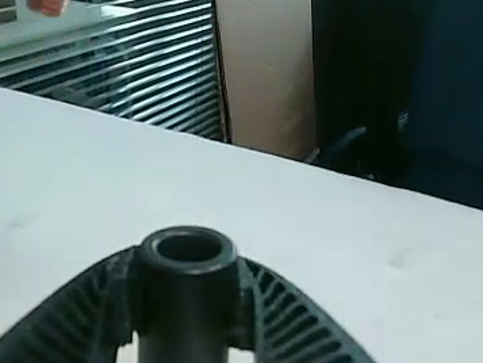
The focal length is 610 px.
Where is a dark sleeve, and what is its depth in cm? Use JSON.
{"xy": [187, 318], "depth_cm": 12.0}
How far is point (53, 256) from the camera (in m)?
0.387
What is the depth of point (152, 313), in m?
0.122
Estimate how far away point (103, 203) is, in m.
0.454
